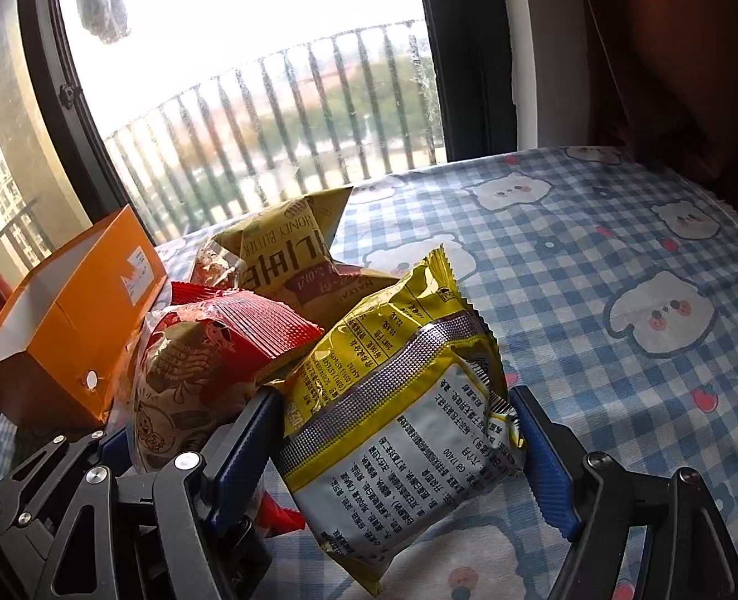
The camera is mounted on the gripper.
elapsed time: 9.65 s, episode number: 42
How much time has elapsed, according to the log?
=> The elapsed time is 9.65 s.
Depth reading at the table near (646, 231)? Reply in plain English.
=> The table near (646, 231) has a depth from the camera of 266 mm.
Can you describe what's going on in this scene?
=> A gripper with dark jaws and blue pads is around a yellow and silver snack packet. Other snack packets and an open orange box sit nearby on a blue and white checked cloth with cartoon animal faces. Behind them is a bright window with a railing outside.
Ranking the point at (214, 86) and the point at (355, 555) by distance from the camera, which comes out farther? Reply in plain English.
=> Of the point at (214, 86) and the point at (355, 555), the one sitting further away is the point at (214, 86).
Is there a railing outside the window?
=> Yes, a railing with upright bars is visible through the glass.
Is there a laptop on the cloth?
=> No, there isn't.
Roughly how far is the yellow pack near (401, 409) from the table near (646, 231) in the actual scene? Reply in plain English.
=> The distance from the yellow pack near (401, 409) to the table near (646, 231) is 343 mm.
